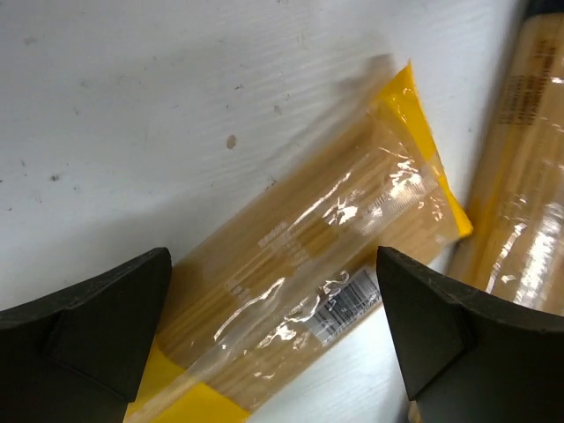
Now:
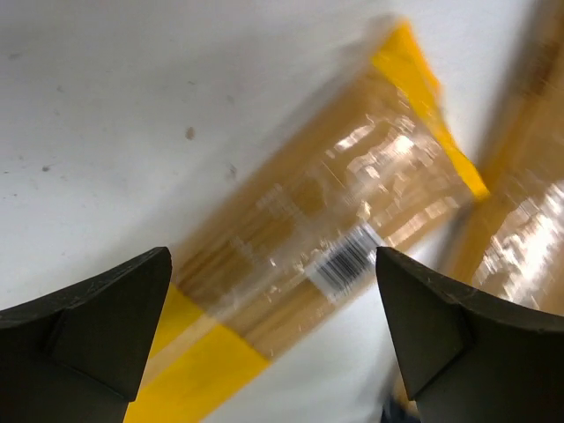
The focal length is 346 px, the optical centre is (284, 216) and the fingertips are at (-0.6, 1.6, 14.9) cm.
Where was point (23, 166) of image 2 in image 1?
[26, 173]
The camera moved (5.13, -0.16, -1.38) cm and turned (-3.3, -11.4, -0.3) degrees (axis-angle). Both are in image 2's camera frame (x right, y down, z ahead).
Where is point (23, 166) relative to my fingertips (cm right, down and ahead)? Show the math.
In image 1: (26, 173)
Lens distortion: small
Corrected for the turn = (26, 173) rotated by (3.3, 11.4, 0.3) degrees = (119, 158)
Parallax in x = 119 - 23 = 96 px
Pixels from centre = 119 - 284 = -165 px
Depth = (focal length · move right - pixels from centre · move ahead) / parallax = (346 · 5.13 - (-165) · (-1.38)) / 96 = (1774.98 - 227.7) / 96 = 1547.28 / 96 = 16.1 cm
Right of the camera ≈ -12.4 cm
Down from the camera ≈ -2.4 cm
From the fingertips = (right, down, depth) - fingertips = (-12.4, -2.4, 16.1) - (-0.6, 1.6, 14.9) = (-11.8, -4.0, 1.2) cm
Would closing now pinch that exact spot? no
